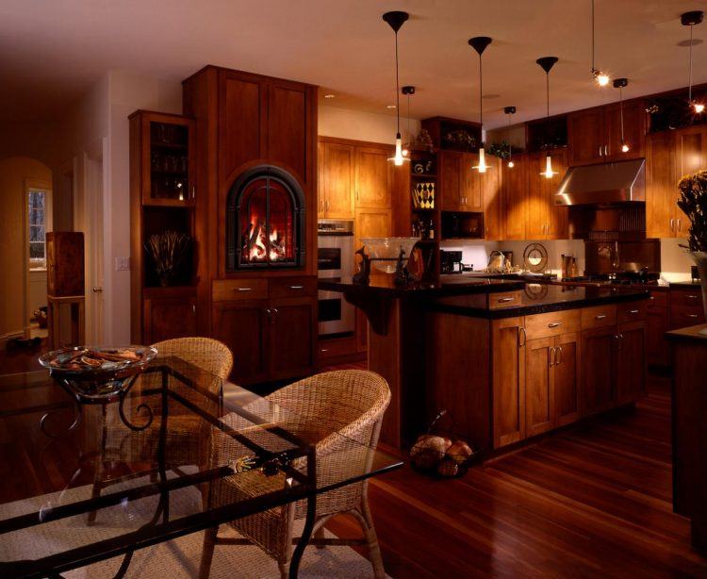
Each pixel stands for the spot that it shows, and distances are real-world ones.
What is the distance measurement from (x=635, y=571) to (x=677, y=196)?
4.44m

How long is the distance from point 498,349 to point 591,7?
2.32m

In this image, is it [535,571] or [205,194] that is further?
[205,194]

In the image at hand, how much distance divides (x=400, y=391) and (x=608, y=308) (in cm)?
162

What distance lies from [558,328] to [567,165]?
3707 mm

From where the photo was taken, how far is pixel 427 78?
17.1ft

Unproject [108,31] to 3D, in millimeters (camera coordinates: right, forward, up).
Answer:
(-1702, 3988, 1793)

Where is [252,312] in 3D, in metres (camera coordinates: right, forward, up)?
(-0.87, 4.90, -0.20)

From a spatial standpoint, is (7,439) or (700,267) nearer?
(7,439)

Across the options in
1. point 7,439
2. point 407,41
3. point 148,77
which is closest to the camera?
point 7,439

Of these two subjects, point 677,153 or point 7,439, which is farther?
point 677,153

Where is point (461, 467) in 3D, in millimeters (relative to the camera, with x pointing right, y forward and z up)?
(588, 3121, -967)

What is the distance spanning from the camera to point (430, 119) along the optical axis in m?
6.91

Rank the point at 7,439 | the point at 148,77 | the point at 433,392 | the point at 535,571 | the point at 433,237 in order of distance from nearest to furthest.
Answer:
the point at 7,439
the point at 535,571
the point at 433,392
the point at 148,77
the point at 433,237

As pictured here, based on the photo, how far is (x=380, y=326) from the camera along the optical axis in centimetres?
355

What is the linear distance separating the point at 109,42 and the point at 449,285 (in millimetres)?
3042

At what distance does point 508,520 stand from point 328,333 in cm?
360

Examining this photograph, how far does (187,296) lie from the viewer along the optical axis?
191 inches

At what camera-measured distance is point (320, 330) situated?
5.98 metres

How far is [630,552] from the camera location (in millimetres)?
2320

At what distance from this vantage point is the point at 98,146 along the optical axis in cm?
525

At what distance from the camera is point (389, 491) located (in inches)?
116

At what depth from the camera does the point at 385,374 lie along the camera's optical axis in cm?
353
